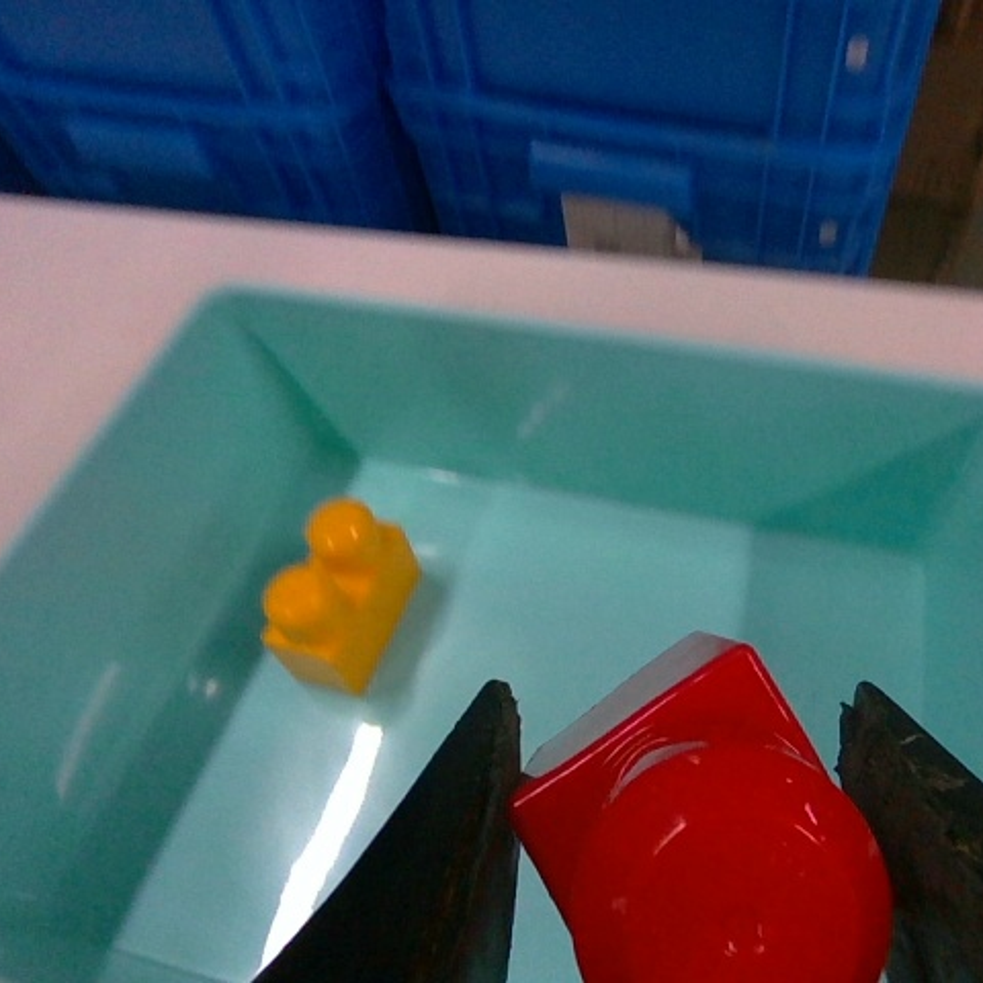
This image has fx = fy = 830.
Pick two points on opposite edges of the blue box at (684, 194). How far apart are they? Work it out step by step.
True span: about 30.4 cm
Edge pixels: (419, 159), (880, 220)
Apparent span = sqrt((880 - 419)^2 + (220 - 159)^2) = 465 px
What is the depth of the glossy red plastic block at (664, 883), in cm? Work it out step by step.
True span: about 2.7 cm
Edge pixels: (573, 942), (828, 778)
Apparent span = sqrt((828 - 573)^2 + (942 - 778)^2) = 303 px
Distance = focal length * true span / apparent span = 830 * 2.7 / 303 = 7.4 cm
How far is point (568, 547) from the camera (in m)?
0.363
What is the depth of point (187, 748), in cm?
32.0
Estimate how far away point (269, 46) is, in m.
0.474
